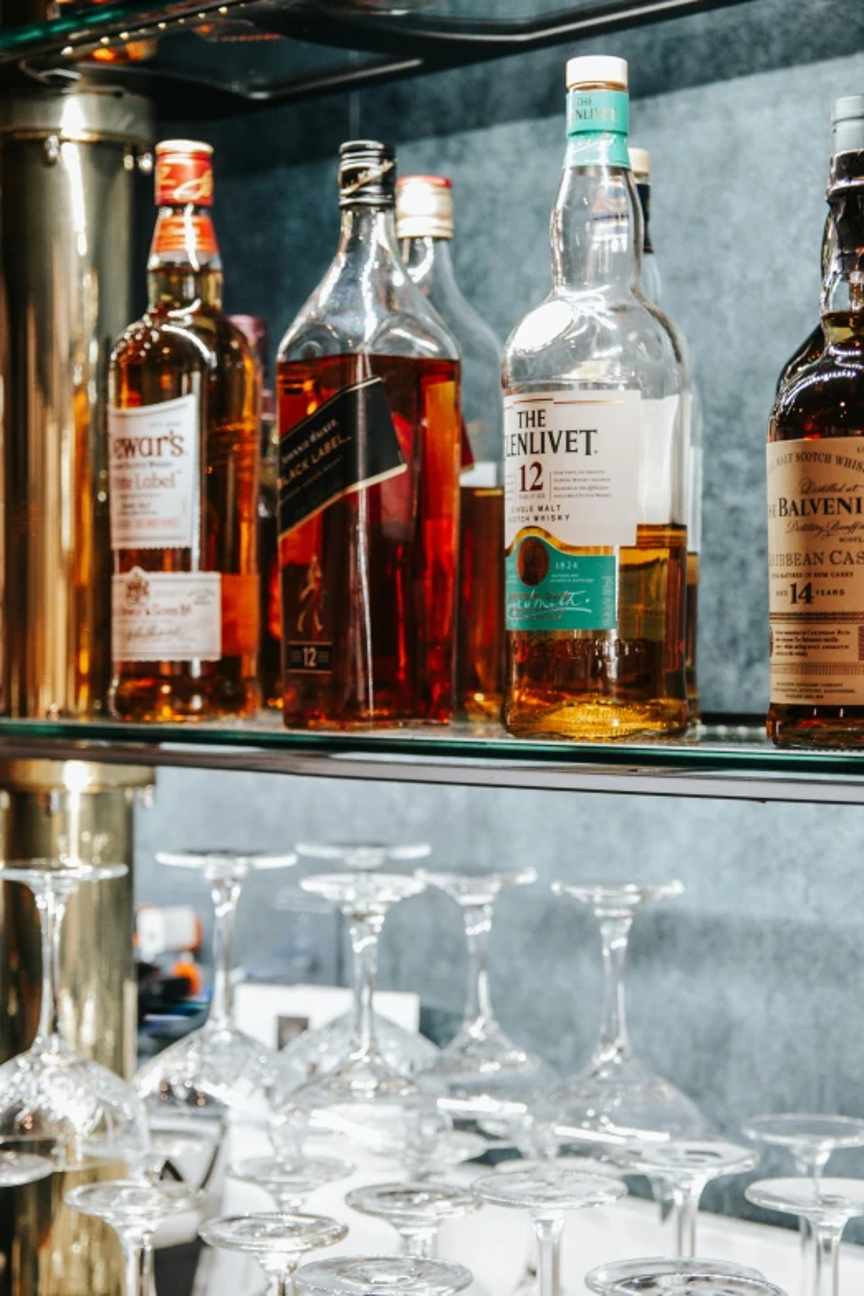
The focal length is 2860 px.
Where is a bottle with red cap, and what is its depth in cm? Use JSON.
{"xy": [182, 477], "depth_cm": 144.8}
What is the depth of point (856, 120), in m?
1.20
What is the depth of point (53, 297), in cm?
155.3
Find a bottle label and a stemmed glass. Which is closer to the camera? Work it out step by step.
Bottle label: at (568, 505), depth ≈ 125.7 cm
Stemmed glass: at (217, 1043), depth ≈ 150.2 cm
Compare the depths: 125.7 < 150.2
Answer: bottle label
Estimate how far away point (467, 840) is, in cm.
169.0
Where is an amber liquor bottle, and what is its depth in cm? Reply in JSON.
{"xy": [366, 479], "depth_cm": 136.3}
